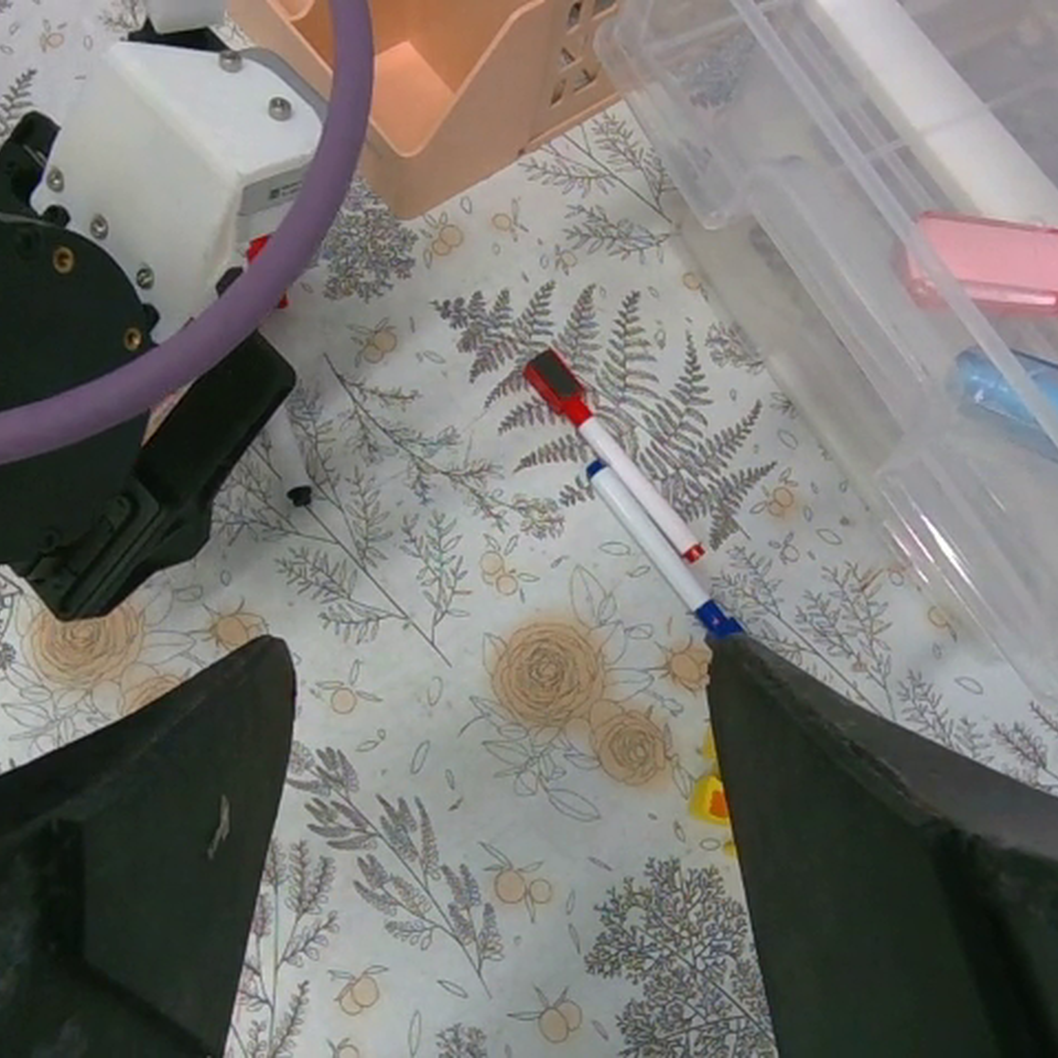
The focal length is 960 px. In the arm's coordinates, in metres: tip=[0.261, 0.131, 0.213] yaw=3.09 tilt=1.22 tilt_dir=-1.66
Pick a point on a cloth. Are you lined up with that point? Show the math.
Cloth: pixel (499, 880)
Spot straight below the gripper: (449, 782)
Gap right in the image ≈ 0.019 m
Gap up in the image ≈ -0.034 m
Image right, in the arm's axes = (cos(yaw), sin(yaw)) = (cos(3.09), sin(3.09)) = (-0.999, 0.052)
Image up, in the arm's axes = (-sin(yaw), cos(yaw)) = (-0.052, -0.999)
Move = gap right × image right + gap up × image up = 0.019 × (-0.999, 0.052) + (-0.034) × (-0.052, -0.999) = (-0.017, 0.035) m
Goal = tip + move = (0.261, 0.131) + (-0.017, 0.035) = (0.244, 0.166) m
Distance to move = √((-0.017)² + 0.035²) = 0.039 m
Lined up (within 0.02 m)? 0.039 ≥ 0.02, so no
